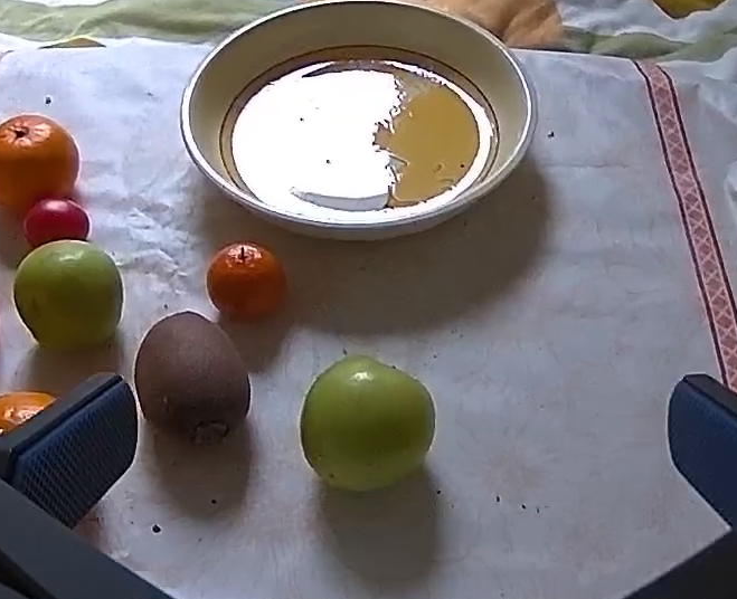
<question>Could you tell me how far apart the green apple @ (364, 422) and the white cloth @ (563, 327) really are, in m? Digits only.</question>
<answer>0.127</answer>
<question>Could you tell me how far apart the surface at (323, 195) and the surface at (182, 303) really are, in m? Digits only.</question>
<answer>0.096</answer>
<question>Could you tell me how far apart the surface at (371, 260) and the surface at (626, 319) really are, in m? Digits only.</question>
<answer>0.131</answer>
<question>Could you tell me how far apart the surface at (499, 296) and the surface at (78, 342) really are, in m? Digits only.</question>
<answer>0.203</answer>
<question>What depth does the camera see the surface at (182, 303) at, in m? Digits only.</question>
<answer>0.405</answer>
<question>How far away does the surface at (499, 296) sit from the point where this was shot, in m? Digits only.</question>
<answer>0.407</answer>
<question>What's the z-distance of the white cloth @ (563, 327) from the camera, in m? Digits only.</question>
<answer>0.395</answer>
